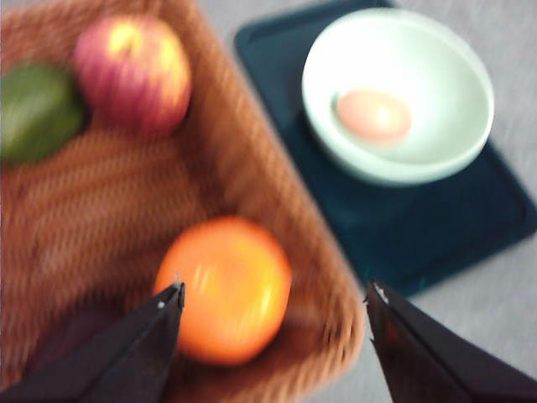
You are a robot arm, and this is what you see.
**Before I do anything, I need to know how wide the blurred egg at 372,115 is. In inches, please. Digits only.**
2.5

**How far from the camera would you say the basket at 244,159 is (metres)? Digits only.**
0.254

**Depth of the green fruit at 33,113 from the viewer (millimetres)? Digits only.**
236

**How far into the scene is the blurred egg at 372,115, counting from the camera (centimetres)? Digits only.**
31.4

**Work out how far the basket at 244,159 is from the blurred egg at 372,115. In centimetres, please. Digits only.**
12.4

